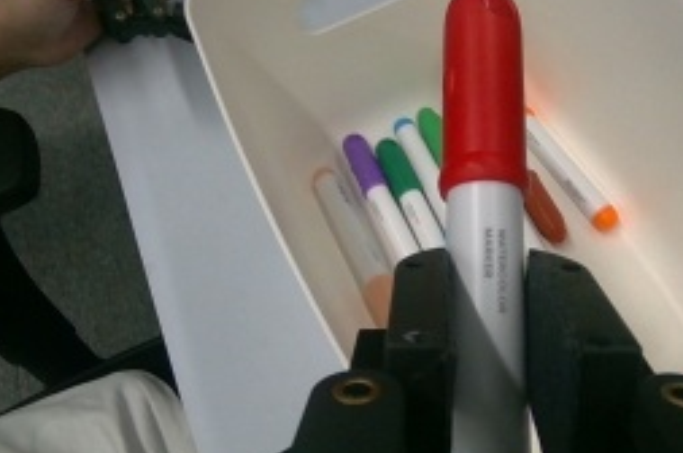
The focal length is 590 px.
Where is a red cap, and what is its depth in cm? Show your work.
Position in the image: (481, 114)
Opposite edges: (444, 88), (522, 88)
Size in pixels = 522 - 444 = 78 px
True size ≈ 1.5 cm
Depth = focal length · true size / size in pixels = 590 · 1.5 / 78 = 11.3 cm
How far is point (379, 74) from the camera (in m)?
0.360
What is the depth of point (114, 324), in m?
1.112
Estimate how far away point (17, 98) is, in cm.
141.1
